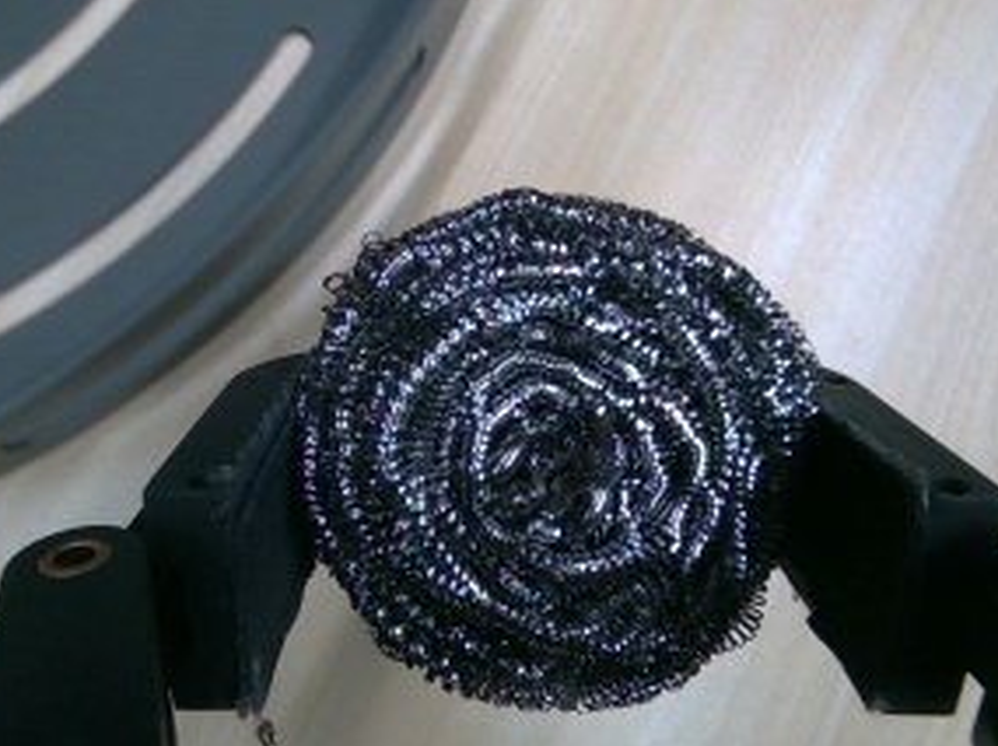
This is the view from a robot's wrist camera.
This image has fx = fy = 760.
How much distance separates the camera from the round steel-wool scourer? (in mm) Leave out the unit.
79
Can I get the width of the round steel-wool scourer? (in mm) Leave out the unit.
53
What's the distance to the slotted tray from the camera position? (in mm) Leave out the unit.
168
